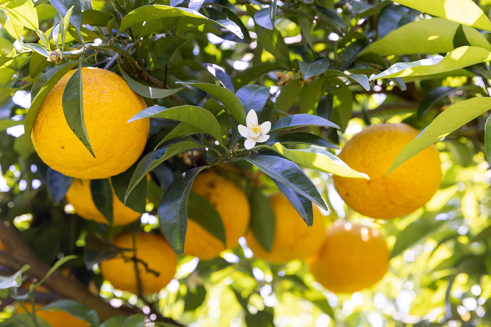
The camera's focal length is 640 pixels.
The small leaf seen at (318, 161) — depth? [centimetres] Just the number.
42.0
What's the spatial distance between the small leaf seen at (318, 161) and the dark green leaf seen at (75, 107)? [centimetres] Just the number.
18.5
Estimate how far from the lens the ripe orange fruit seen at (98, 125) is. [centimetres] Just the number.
50.9
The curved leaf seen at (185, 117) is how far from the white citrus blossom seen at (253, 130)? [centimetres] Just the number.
5.9
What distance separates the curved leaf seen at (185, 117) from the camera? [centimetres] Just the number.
47.3
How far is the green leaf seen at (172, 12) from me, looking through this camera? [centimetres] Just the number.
49.4
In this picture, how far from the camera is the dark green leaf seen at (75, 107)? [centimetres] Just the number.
46.9
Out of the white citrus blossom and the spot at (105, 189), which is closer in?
white citrus blossom
